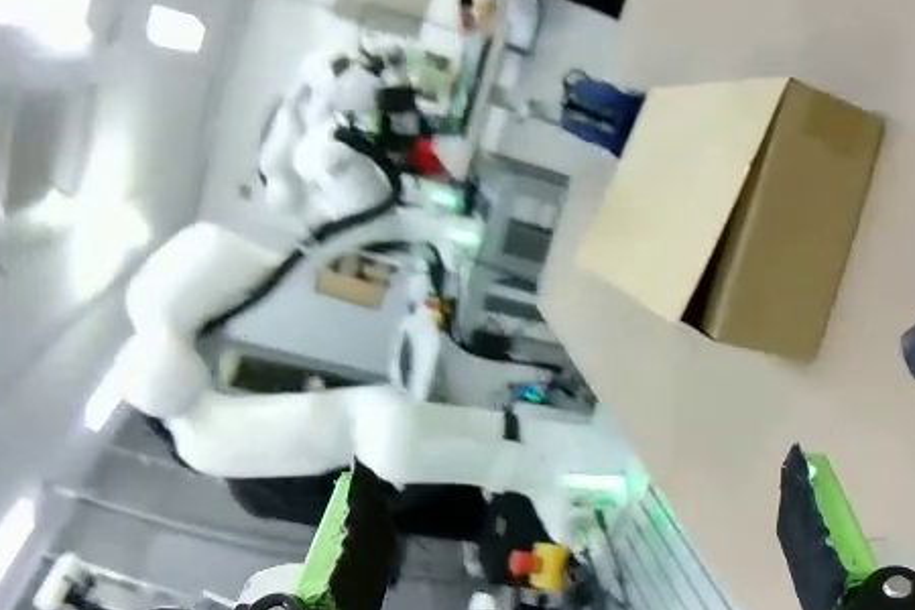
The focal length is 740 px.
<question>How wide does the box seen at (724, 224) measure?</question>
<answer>approximately 0.177 meters</answer>
